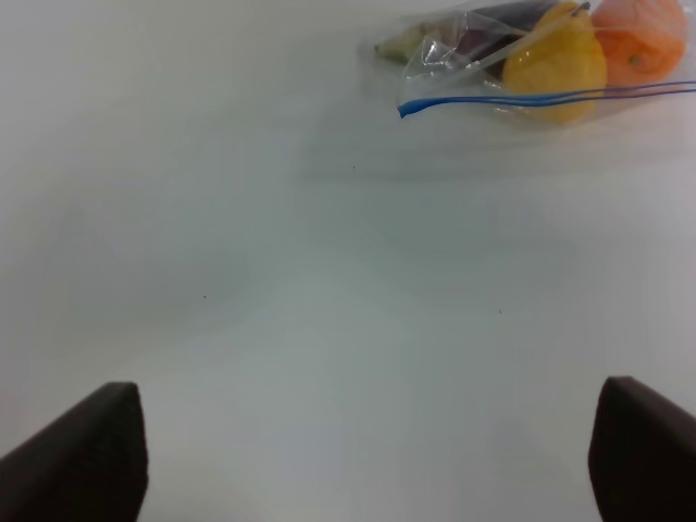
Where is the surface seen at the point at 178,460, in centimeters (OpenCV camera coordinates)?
(-8.9, 10.8, 35.3)

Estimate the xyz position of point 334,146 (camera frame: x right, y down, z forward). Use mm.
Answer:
(-9, -85, 507)

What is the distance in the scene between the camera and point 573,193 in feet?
1.606

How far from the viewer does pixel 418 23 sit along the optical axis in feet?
1.952

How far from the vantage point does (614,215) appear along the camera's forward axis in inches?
18.85

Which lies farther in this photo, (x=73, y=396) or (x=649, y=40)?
(x=649, y=40)

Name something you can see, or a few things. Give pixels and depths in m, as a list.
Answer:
- bag (457, 49): 0.513 m
- strip (488, 102): 0.504 m

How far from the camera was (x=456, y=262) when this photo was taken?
0.444 meters

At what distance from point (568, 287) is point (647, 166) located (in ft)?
0.470

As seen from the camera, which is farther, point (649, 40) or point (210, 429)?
point (649, 40)

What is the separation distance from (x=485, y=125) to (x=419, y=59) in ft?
0.254

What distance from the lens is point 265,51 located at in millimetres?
572

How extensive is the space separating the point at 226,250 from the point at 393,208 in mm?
121

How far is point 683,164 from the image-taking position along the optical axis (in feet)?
1.691

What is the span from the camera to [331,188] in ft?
1.573

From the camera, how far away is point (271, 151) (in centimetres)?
49.9

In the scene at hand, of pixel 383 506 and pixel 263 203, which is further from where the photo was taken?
pixel 263 203

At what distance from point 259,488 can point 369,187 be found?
22.7cm
